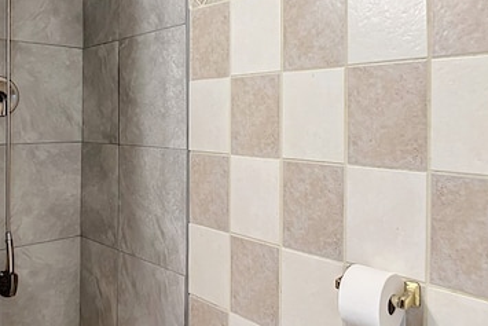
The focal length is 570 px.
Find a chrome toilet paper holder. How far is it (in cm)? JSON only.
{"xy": [399, 297], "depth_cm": 82.6}
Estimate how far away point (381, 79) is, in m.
0.877
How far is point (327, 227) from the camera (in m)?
0.951
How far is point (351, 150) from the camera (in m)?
0.918
